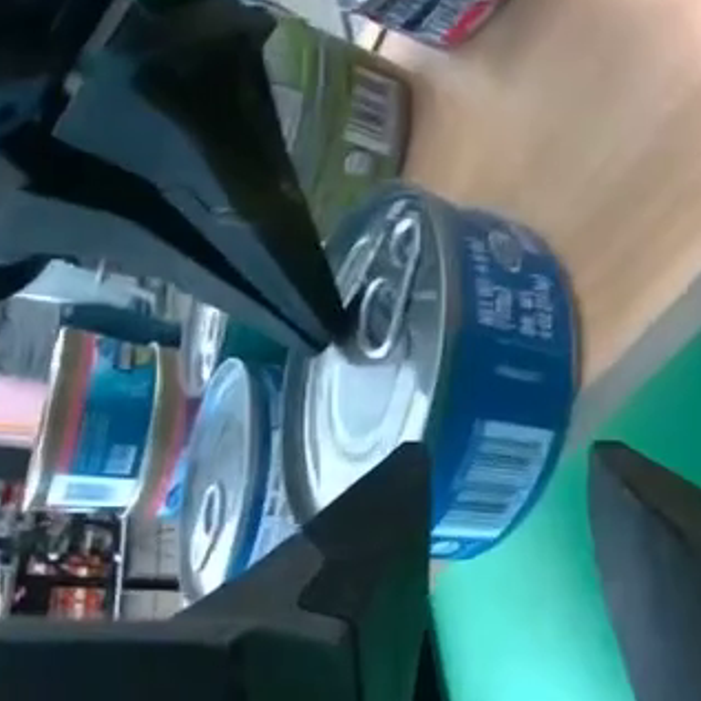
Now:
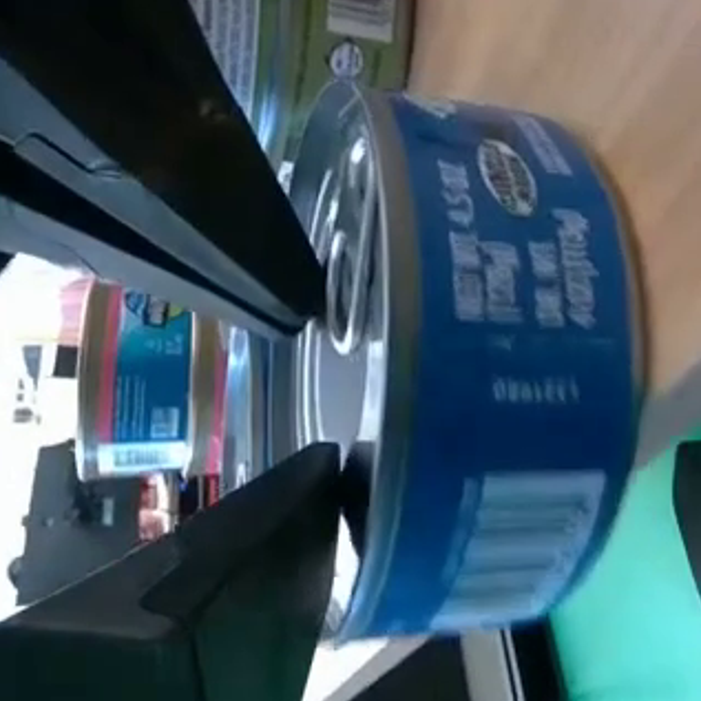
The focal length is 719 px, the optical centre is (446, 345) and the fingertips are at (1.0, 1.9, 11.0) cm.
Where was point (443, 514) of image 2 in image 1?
[460, 441]
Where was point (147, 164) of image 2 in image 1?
[256, 210]
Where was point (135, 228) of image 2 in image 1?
[229, 258]
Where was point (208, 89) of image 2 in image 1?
[287, 174]
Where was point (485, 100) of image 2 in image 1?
[474, 204]
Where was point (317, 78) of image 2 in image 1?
[334, 172]
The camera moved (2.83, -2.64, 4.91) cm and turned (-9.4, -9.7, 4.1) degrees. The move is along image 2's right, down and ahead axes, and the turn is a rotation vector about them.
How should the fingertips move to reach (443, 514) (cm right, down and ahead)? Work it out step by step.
In image 1: (460, 441)
Lens distortion: small
Without the rotation = (460, 441) rotated by (9.4, 9.7, -4.1) degrees = (586, 317)
Parallax in y = 317 − 514 = -197 px
Pixels from centre = 317 − 345 = -28 px
Depth = (focal length × move down − pixels from centre × move ahead) ÷ parallax = (719 × (-2.64) − (-28) × 4.91) ÷ (-197) = (-1898.16 − (-137.48)) ÷ (-197) = -1760.68 ÷ (-197) = 8.9 cm
Right of the camera = (x − centre x) × depth ÷ focal length = (443 − 446) × 8.9 ÷ 719 = 0.0 cm
Down from the camera = (y − centre y) × depth ÷ focal length = (514 − 345) × 8.9 ÷ 719 = 2.1 cm
From the fingertips = (right, down, depth) − fingertips = (0.0, 2.1, 8.9) − (1.0, 1.9, 11.0) = (-1.0, 0.2, -2.1) cm
Between the fingers? yes
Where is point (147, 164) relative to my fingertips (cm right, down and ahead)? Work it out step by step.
In image 1: (256, 210)
Lens distortion: small
Without the rotation = (256, 210) rotated by (9.4, 9.7, -4.1) degrees = (363, 99)
Parallax in x = 363 − 147 = 216 px
Pixels from centre = 363 − 446 = -83 px
Depth = (focal length × move right − pixels from centre × move ahead) ÷ parallax = (719 × 2.83 − (-83) × 4.91) ÷ 216 = (2034.77 − (-407.53)) ÷ 216 = 2442.3 ÷ 216 = 11.3 cm
Right of the camera = (x − centre x) × depth ÷ focal length = (147 − 446) × 11.3 ÷ 719 = -4.7 cm
Down from the camera = (y − centre y) × depth ÷ focal length = (164 − 345) × 11.3 ÷ 719 = -2.8 cm
From the fingertips = (right, down, depth) − fingertips = (-4.7, -2.8, 11.3) − (1.0, 1.9, 11.0) = (-5.7, -4.7, 0.3) cm
Between the fingers? no
